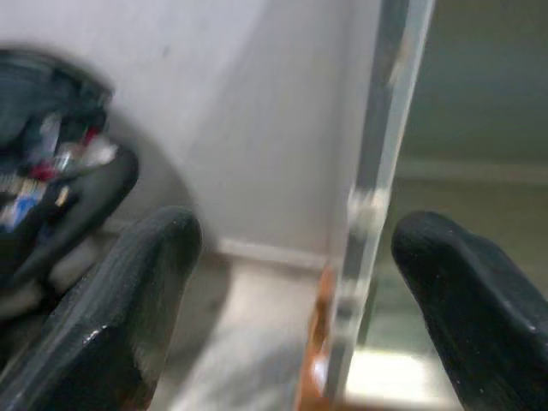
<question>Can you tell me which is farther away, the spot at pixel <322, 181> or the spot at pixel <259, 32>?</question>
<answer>spot at pixel <322, 181></answer>
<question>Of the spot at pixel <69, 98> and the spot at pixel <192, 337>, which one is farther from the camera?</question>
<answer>spot at pixel <192, 337></answer>
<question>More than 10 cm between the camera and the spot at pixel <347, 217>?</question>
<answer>Yes</answer>
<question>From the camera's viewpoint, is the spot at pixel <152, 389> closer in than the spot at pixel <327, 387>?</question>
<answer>Yes</answer>
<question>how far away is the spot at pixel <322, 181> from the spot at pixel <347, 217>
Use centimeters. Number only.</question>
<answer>50.6</answer>
